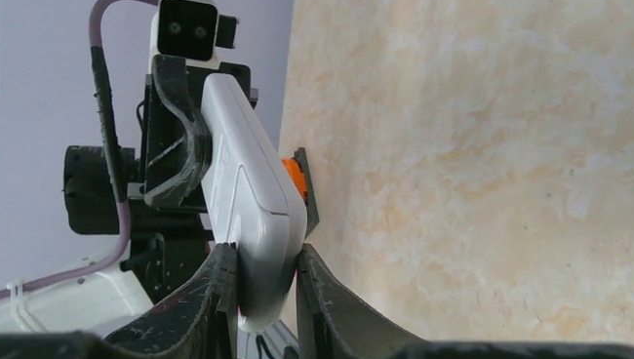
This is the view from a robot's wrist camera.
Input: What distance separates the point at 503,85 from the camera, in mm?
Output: Somewhere near 311 mm.
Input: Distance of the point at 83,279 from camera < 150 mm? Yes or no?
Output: no
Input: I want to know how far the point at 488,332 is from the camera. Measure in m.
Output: The depth is 0.302 m.
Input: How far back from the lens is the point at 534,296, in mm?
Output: About 273 mm from the camera.
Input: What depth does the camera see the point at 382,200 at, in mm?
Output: Somewhere near 437 mm.
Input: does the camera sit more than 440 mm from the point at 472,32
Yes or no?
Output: no
